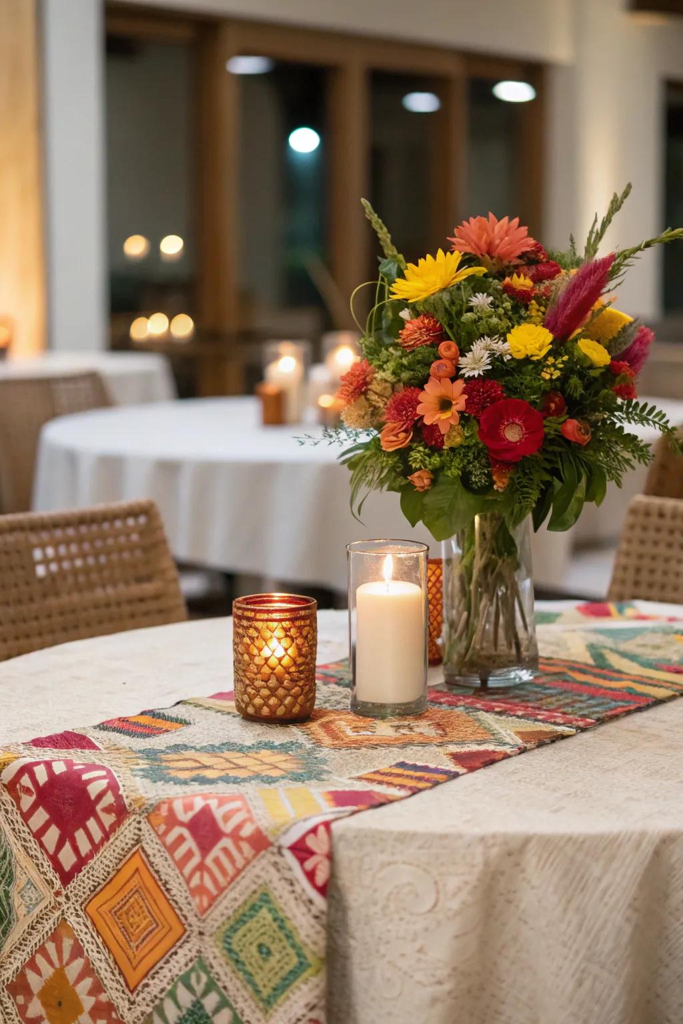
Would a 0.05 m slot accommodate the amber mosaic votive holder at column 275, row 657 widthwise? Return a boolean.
False
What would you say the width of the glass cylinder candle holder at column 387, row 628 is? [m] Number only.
0.08
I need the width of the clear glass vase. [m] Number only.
0.09
